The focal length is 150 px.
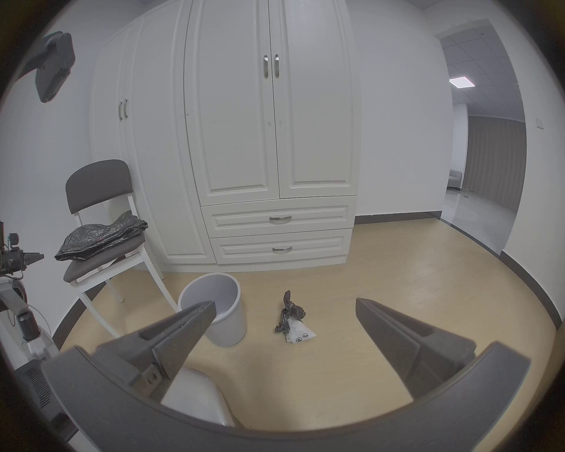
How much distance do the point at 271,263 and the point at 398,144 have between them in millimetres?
1477

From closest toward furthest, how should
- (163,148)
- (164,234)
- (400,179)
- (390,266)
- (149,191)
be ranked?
(163,148)
(149,191)
(164,234)
(390,266)
(400,179)

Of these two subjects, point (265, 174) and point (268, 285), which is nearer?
point (265, 174)

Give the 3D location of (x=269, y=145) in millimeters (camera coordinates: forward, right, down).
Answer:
(607, -58, -344)

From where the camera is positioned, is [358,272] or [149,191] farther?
[358,272]

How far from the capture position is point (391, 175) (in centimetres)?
120.1

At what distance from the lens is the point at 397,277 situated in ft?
2.482

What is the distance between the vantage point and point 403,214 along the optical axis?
1.397m

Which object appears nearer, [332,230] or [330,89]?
[330,89]

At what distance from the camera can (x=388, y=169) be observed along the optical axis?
1175mm

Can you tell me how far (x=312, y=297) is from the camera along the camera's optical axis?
2.351 feet

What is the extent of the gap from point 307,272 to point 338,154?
660 millimetres

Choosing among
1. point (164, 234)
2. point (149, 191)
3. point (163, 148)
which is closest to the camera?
point (163, 148)

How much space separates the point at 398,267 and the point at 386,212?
739mm

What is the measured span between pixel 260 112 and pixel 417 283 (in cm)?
121.1

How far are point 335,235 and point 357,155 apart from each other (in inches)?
16.98

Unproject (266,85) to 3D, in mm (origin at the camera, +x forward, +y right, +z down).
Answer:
(490, -67, -582)

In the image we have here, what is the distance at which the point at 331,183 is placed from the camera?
695 millimetres

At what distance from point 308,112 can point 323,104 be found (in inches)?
2.94

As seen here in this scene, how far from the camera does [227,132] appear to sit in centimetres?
56.9

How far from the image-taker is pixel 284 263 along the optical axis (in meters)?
0.889

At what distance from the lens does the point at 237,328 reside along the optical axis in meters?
0.478

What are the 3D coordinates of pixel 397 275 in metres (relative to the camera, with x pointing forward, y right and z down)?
(0.771, 0.697, 0.303)
